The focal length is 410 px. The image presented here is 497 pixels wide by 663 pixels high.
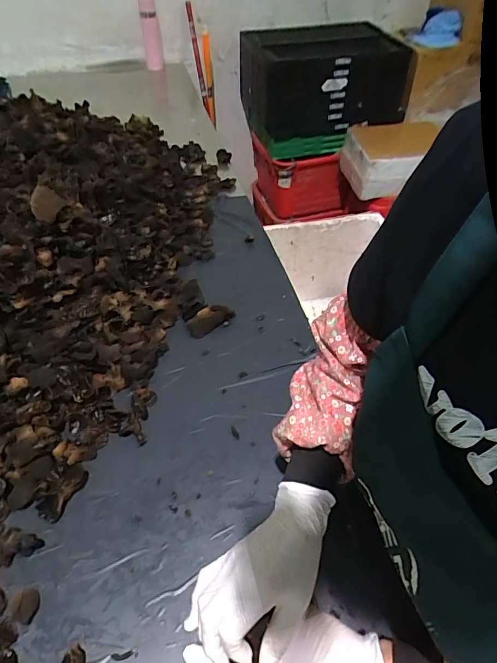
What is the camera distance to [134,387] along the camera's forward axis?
64.4cm

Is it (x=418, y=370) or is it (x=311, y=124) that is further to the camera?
(x=311, y=124)

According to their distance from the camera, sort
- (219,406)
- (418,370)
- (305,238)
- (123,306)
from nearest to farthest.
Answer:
(418,370) < (219,406) < (123,306) < (305,238)

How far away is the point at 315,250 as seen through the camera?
125.3cm

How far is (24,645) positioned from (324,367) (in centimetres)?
43.4

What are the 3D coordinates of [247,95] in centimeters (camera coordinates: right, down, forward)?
(-0.6, -98.5, 170.3)

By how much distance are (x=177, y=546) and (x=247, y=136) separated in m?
1.876

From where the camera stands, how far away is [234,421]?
0.600 m

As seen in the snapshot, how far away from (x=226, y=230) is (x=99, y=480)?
575 millimetres

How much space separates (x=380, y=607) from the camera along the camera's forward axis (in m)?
0.444

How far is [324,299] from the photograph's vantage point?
1.412m

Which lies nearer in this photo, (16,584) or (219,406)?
(16,584)

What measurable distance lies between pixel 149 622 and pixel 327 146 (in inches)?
68.66

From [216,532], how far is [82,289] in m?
0.452

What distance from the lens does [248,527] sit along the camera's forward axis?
0.502 meters

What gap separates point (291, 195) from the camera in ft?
5.953

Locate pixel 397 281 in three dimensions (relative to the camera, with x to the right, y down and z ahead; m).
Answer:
(0.115, -0.038, 0.314)

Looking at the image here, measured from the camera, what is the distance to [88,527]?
51.1 centimetres

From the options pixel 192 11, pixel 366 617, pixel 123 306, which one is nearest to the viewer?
pixel 366 617

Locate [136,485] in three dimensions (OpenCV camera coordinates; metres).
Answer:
(-0.149, 0.204, 0.543)

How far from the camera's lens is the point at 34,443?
559mm

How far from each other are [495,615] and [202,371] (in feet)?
1.605

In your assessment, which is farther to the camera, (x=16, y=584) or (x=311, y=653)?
(x=16, y=584)
